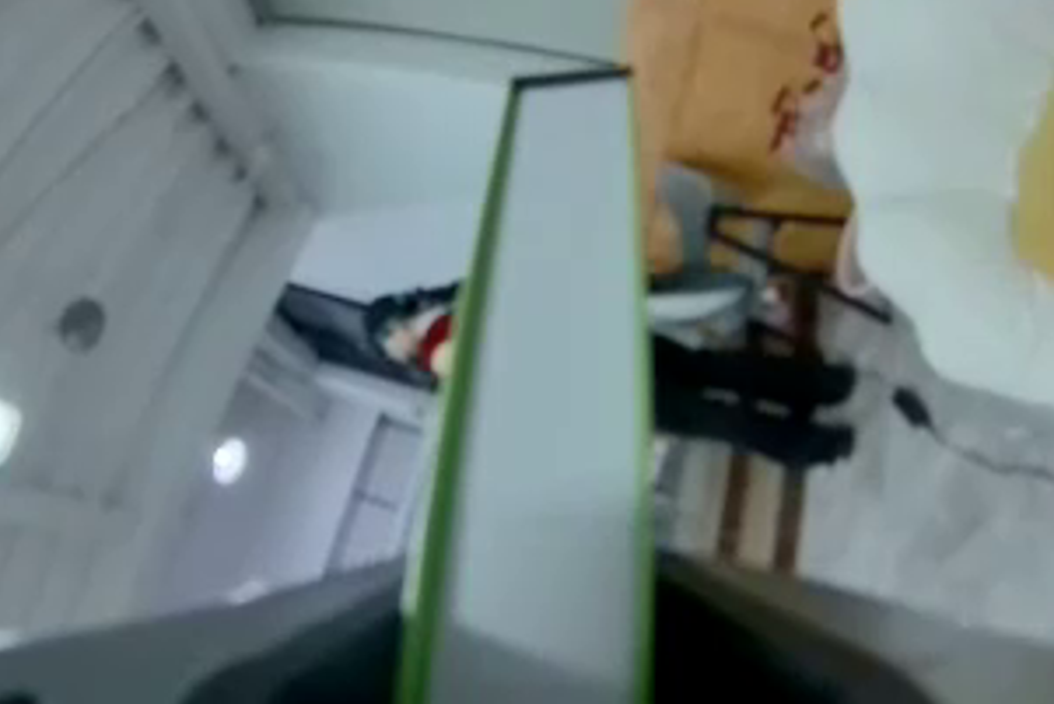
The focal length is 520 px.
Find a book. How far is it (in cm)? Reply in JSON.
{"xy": [534, 474], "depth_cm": 8.9}
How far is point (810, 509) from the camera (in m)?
1.635
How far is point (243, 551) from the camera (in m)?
5.970
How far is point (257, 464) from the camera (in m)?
6.627
